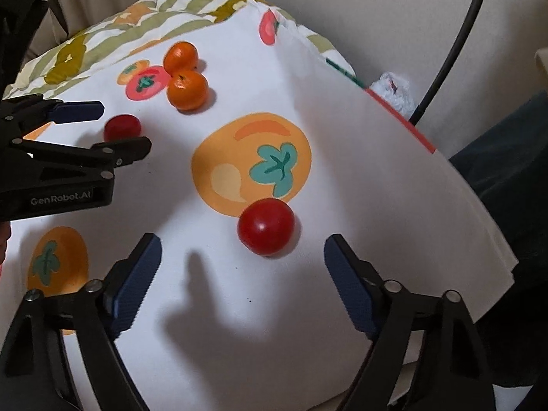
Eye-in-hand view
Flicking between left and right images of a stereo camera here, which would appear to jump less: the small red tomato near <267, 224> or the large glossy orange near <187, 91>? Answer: The large glossy orange
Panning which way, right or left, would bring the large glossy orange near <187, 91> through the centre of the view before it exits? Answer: Left
